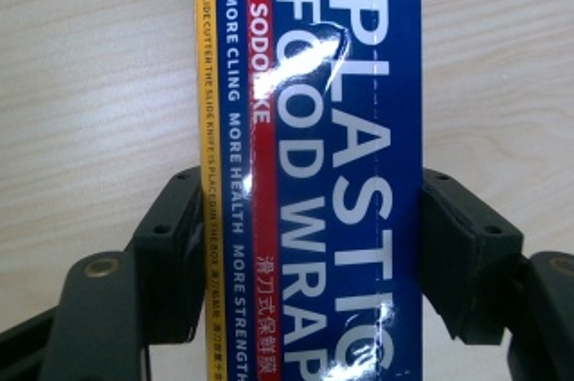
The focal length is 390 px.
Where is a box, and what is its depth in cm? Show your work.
Location: (308, 20)
Opposite edges: (202, 170), (420, 170)
Apparent span = 420 − 202 = 218 px
Physical span ≈ 4.9 cm
Distance from the camera = focal length × physical span ÷ apparent span = 390 × 4.9 ÷ 218 = 8.8 cm
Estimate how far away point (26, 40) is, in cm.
14.6
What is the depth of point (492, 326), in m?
0.076
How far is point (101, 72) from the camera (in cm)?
15.1
